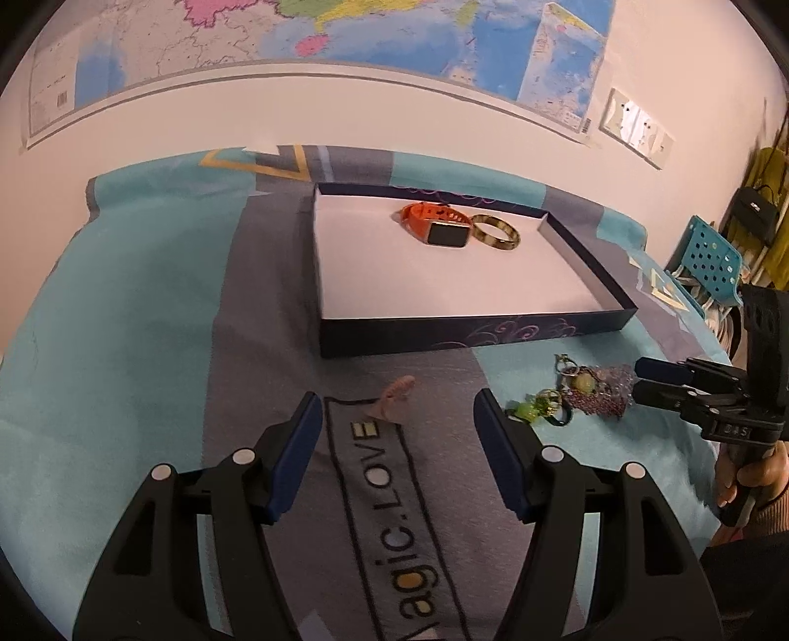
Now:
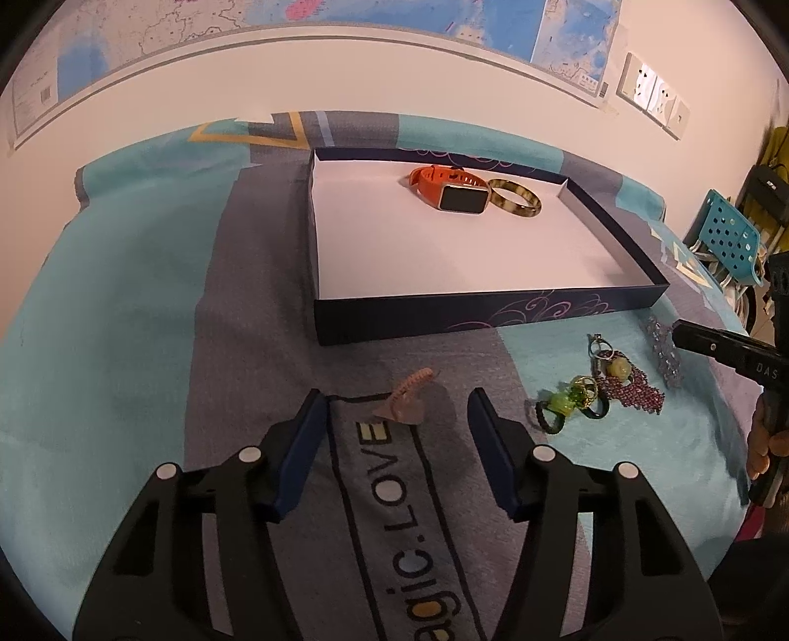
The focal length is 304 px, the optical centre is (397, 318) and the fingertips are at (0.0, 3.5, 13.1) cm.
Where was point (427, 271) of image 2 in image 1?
[414, 297]
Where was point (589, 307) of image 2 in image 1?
[556, 330]
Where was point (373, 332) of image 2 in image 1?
[366, 348]
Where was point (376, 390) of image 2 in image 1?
[368, 396]
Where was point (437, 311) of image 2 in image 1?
[421, 332]
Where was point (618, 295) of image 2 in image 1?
[586, 320]
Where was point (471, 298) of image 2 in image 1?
[451, 321]
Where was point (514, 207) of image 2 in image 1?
[494, 241]
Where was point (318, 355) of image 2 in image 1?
[320, 366]
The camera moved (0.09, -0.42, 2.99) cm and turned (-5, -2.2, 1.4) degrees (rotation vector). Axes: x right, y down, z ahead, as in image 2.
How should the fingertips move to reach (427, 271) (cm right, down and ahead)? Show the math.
In image 1: (414, 297)
Lens distortion: small
Without the rotation = (414, 297) rotated by (5, 2.2, -1.4) degrees = (425, 269)
Disparity in x = 425 - 427 = -2 px, too small to triangulate
Estimated depth ≈ 18.7 cm
Right of the camera = (x - centre x) * depth / focal length = (427 - 397) * 18.7 / 304 = 1.8 cm
Down from the camera = (y - centre y) * depth / focal length = (271 - 318) * 18.7 / 304 = -2.9 cm
Offset = (right, down, depth) - fingertips = (1.8, -2.9, 18.7) - (0.0, 3.5, 13.1) = (1.8, -6.4, 5.6) cm
If I closed now, would that point be between the fingertips? no
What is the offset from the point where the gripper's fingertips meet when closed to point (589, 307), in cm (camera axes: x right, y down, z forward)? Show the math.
In image 1: (556, 330)
Lens distortion: too large to triangulate
Estimated depth ≈ 17.7 cm
Right of the camera ≈ 13.1 cm
Down from the camera ≈ -0.8 cm
Offset = (right, down, depth) - fingertips = (13.1, -0.8, 17.7) - (0.0, 3.5, 13.1) = (13.1, -4.3, 4.6) cm
If I closed now, would that point be between the fingertips? no
